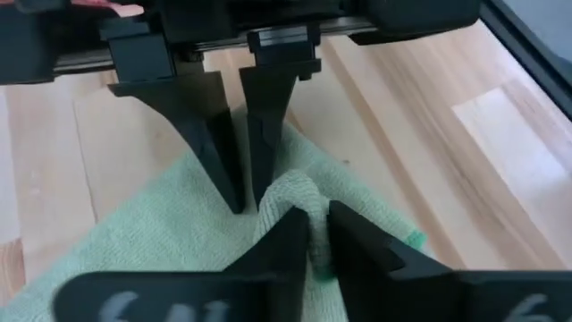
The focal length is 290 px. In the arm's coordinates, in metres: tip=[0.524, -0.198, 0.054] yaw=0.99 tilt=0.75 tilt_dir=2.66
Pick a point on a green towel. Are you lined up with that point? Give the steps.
Green towel: pixel (173, 231)
Where the gripper would land, going straight down: (316, 235)
Offset right in the picture ≈ -0.078 m
Offset up in the picture ≈ 0.002 m
Picture right, in the arm's axes = (cos(yaw), sin(yaw)) = (cos(0.99), sin(0.99)) = (0.549, 0.836)
Picture up, in the arm's axes = (-sin(yaw), cos(yaw)) = (-0.836, 0.549)
Move = offset right × picture right + offset up × picture up = -0.078 × (0.549, 0.836) + 0.002 × (-0.836, 0.549) = (-0.044, -0.064) m
New position = tip + move = (0.524, -0.198) + (-0.044, -0.064) = (0.480, -0.262) m
Length of the move = √((-0.044)² + (-0.064)²) = 0.078 m
Lined up (within 0.02 m)? 0.078 ≥ 0.02, so no
